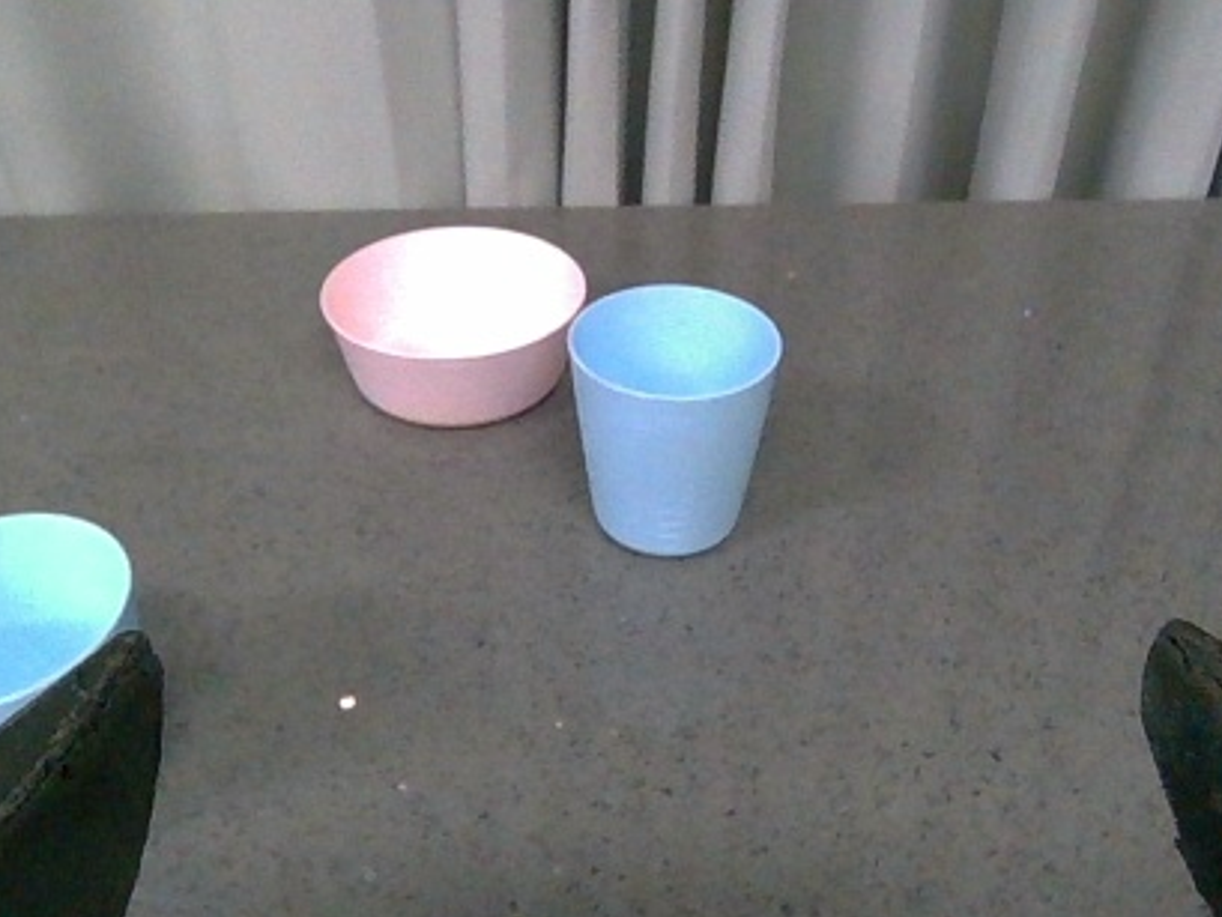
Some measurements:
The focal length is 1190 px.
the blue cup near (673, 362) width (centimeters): 6.5
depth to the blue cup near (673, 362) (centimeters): 47.2
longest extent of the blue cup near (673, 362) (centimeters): 10.4
